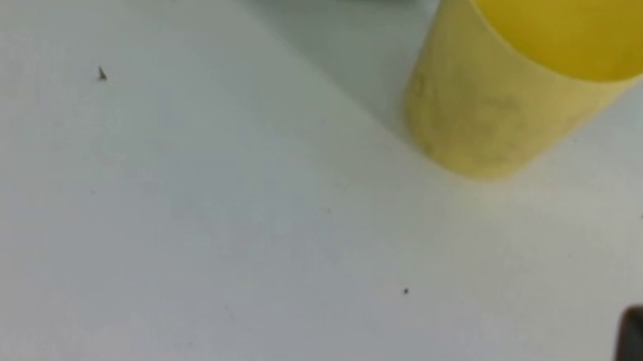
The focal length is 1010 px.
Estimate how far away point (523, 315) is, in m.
0.378
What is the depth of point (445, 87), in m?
0.370
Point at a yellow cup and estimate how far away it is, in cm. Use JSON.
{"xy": [548, 27], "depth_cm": 40.2}
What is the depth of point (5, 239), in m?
0.337
